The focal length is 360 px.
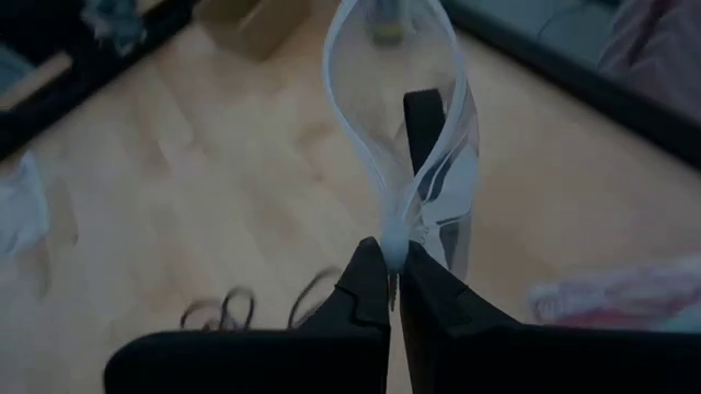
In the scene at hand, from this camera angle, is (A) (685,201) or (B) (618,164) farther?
(B) (618,164)

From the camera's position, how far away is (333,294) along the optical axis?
71mm

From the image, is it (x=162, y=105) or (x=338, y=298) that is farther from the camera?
(x=162, y=105)

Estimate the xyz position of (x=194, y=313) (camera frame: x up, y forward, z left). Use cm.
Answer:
(-10.4, 31.8, 14.2)

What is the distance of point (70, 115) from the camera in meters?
0.52

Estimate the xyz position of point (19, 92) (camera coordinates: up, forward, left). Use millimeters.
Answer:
(173, 575, 546)

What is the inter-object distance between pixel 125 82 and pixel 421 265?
592 millimetres

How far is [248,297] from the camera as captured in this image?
12.23 inches

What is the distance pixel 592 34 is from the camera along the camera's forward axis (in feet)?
3.81

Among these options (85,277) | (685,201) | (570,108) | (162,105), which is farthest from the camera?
(162,105)

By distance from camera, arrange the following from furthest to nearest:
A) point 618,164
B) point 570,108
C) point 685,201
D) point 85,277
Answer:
1. point 85,277
2. point 570,108
3. point 618,164
4. point 685,201

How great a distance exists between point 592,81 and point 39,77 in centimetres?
77.6

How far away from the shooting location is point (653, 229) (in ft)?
0.81

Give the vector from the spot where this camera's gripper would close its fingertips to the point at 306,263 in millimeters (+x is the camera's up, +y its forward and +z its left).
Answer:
(-38, 200, 51)

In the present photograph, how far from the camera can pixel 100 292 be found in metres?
0.36

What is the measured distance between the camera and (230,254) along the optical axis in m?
0.34

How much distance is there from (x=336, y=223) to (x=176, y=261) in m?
0.17

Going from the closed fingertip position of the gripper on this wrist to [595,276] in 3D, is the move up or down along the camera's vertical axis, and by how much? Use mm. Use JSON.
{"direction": "down", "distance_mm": 35}

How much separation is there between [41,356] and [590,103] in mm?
560

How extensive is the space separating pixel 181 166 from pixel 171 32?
0.883ft

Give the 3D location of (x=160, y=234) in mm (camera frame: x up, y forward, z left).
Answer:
(-39, 370, 202)

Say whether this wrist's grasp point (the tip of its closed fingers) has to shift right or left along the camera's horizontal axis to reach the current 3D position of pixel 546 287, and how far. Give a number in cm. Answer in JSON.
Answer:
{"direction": "right", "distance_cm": 12.4}

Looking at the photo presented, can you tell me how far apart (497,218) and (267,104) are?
0.923ft

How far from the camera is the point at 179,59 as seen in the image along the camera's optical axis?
1.667 feet

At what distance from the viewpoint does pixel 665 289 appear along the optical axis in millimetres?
221

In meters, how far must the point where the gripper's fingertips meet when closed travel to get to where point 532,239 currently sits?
0.20

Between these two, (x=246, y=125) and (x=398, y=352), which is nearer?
(x=398, y=352)
